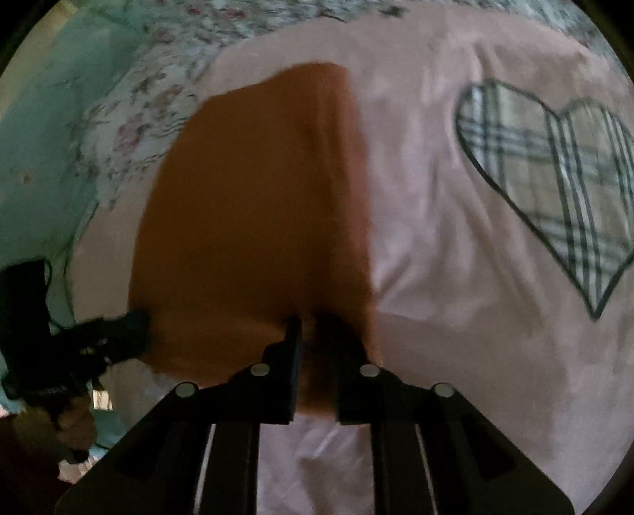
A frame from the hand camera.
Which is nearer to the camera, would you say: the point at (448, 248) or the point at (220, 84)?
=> The point at (448, 248)
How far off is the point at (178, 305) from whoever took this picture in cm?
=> 16.1 centimetres
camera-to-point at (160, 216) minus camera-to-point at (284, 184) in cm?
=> 5.2 centimetres
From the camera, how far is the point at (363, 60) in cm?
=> 18.5 centimetres
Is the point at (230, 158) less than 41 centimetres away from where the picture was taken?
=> Yes
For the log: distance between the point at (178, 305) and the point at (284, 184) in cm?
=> 11.7 centimetres
